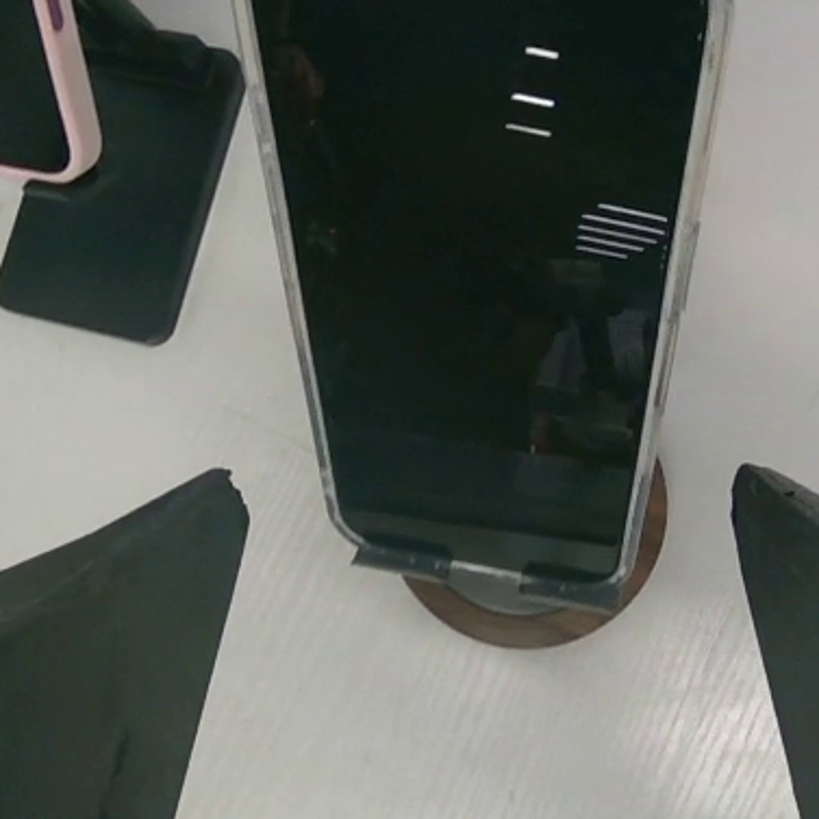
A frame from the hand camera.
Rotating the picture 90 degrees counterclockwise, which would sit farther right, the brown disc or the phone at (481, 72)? the brown disc
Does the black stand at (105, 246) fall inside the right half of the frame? no
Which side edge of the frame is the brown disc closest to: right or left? right
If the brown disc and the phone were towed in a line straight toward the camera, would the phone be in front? yes
